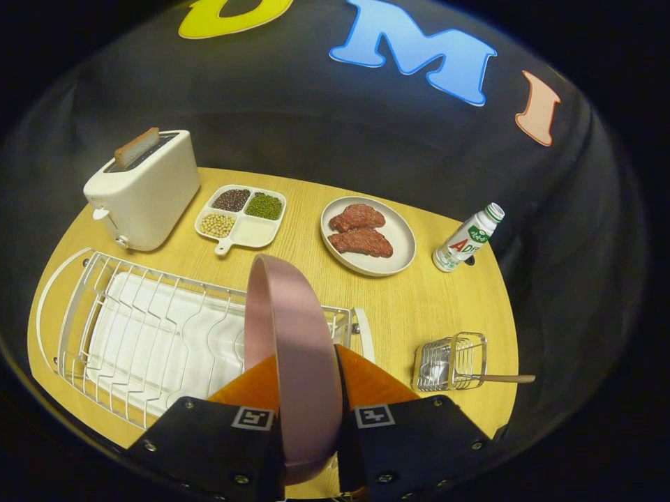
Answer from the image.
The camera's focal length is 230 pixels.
<question>Find the depth of the divided bean tray at (x=242, y=216). (Unit: cm) Tell me briefly.</question>
<answer>Roughly 37.7 cm.</answer>
<question>Compare the point at (x=222, y=338) with the point at (x=381, y=221): which one is closer to the camera? Tell me briefly.</question>
<answer>The point at (x=222, y=338), it seems.</answer>
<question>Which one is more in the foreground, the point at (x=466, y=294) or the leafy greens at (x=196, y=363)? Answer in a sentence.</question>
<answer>I'd need a view that shows the leafy greens, and this one doesn't.</answer>
<question>Do you see a white toaster anywhere?</question>
<answer>Yes.</answer>
<question>Find the small bottle and give the pixel.</question>
<answer>(x=467, y=239)</answer>
